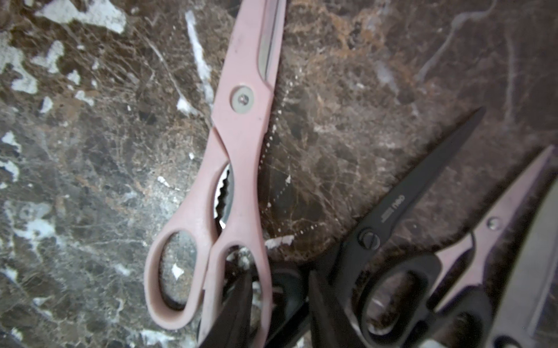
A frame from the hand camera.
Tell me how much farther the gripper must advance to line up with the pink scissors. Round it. About 0.03 meters
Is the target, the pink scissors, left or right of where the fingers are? Left
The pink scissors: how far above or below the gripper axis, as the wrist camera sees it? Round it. Up: 0.09 meters
